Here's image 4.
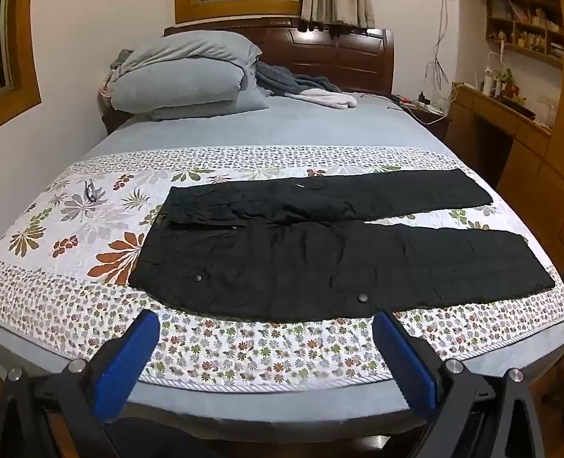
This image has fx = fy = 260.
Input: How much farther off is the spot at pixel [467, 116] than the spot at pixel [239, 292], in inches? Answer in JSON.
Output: {"value_in": 53.3}
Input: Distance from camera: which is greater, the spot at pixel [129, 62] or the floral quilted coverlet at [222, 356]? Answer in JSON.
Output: {"value": "spot at pixel [129, 62]"}
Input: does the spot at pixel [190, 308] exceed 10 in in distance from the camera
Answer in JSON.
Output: {"value": true}
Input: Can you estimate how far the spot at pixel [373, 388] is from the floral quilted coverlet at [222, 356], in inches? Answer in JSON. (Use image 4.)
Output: {"value_in": 8.5}
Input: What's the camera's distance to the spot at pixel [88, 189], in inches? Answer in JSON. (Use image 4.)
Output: {"value_in": 25.6}
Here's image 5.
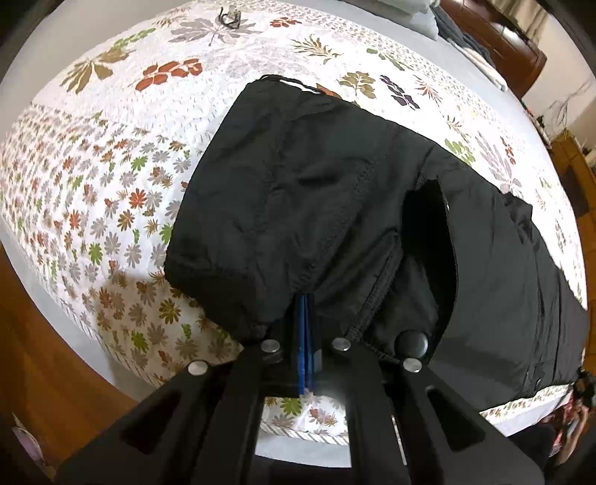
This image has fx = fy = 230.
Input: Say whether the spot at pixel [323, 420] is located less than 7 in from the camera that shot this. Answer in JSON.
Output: {"value": true}
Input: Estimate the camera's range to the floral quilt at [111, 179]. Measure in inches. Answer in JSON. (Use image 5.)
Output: {"value_in": 4.6}
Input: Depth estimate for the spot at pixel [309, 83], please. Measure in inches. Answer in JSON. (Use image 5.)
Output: {"value_in": 8.1}
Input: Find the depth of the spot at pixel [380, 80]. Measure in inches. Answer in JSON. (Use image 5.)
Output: {"value_in": 10.5}
